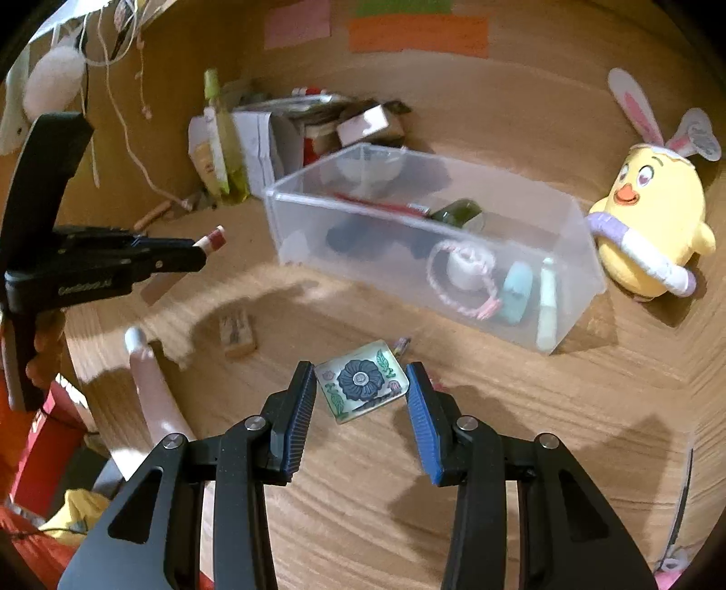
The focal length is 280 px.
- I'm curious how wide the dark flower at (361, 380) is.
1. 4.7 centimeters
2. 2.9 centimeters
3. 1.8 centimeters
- 3.
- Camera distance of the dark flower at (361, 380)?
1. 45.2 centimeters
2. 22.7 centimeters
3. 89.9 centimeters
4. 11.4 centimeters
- 4.
